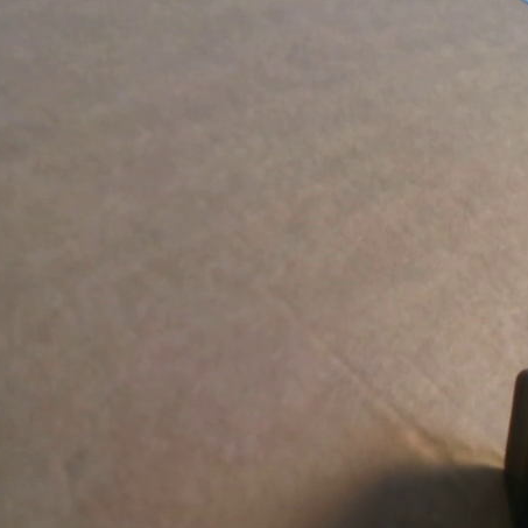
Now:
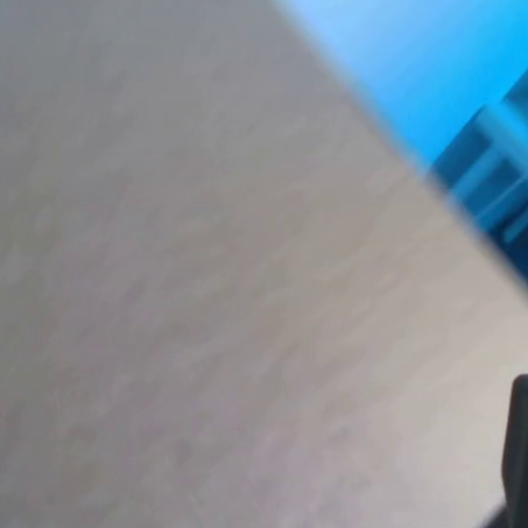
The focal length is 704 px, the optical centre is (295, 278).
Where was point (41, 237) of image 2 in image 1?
[270, 207]
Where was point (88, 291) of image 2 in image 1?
[351, 279]
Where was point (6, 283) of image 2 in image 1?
[246, 279]
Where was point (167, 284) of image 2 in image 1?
[444, 257]
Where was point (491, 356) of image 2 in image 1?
out of view
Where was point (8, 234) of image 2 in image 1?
[229, 208]
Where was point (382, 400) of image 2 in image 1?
out of view
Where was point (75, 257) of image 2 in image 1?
[320, 230]
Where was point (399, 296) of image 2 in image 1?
out of view
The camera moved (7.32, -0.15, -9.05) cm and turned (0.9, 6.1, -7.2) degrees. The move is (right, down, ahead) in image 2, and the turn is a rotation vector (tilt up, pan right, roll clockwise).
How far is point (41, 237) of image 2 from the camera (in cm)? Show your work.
Same point in image 1: (270, 207)
Lens distortion: small
Without the rotation = (270, 207) rotated by (-0.9, -6.1, 7.2) degrees = (203, 210)
Shift in x = 203 - 41 = 162 px
Pixels from centre = 203 - 295 = -92 px
Depth = (focal length × move right - pixels from centre × move ahead) / shift = (704 × 7.32 - (-92) × (-9.05)) / 162 = (5153.28 - 832.6) / 162 = 4320.68 / 162 = 26.7 cm
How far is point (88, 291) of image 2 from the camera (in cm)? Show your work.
Same point in image 1: (351, 279)
Lens distortion: small
Without the rotation = (351, 279) rotated by (-0.9, -6.1, 7.2) degrees = (275, 292)
Shift in x = 275 - 88 = 187 px
Pixels from centre = 275 - 295 = -20 px
Depth = (focal length × move right - pixels from centre × move ahead) / shift = (704 × 7.32 - (-20) × (-9.05)) / 187 = (5153.28 - 181) / 187 = 4972.28 / 187 = 26.6 cm
